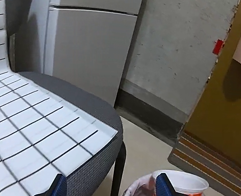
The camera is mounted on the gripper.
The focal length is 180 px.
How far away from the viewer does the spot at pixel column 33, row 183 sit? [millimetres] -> Measured from the camera, the spot at pixel column 33, row 183 is 159 mm away.
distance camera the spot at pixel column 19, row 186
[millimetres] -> The camera depth at the spot at pixel column 19, row 186 is 150 mm.
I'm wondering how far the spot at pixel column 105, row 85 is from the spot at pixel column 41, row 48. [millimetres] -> The distance of the spot at pixel column 41, row 48 from the spot at pixel column 105, row 85 is about 405 mm.
